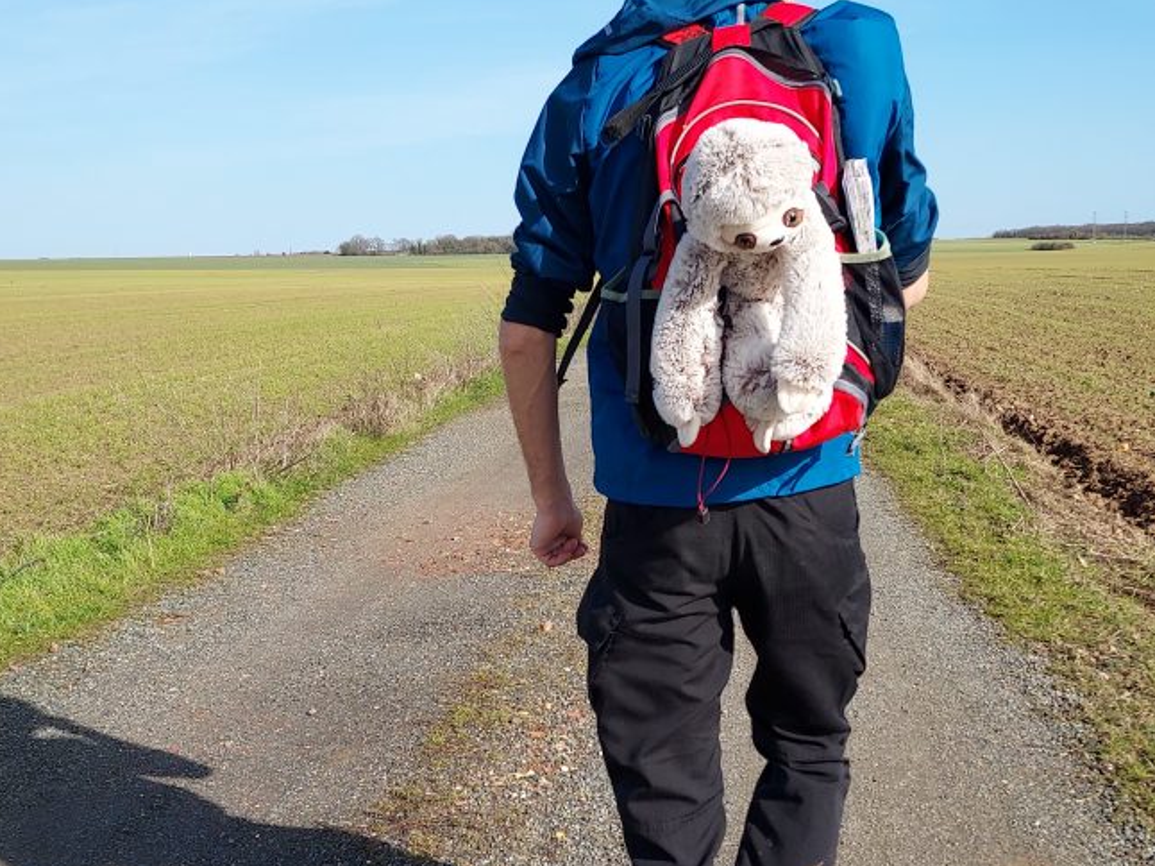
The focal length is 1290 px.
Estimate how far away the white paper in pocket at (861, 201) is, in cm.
228.3
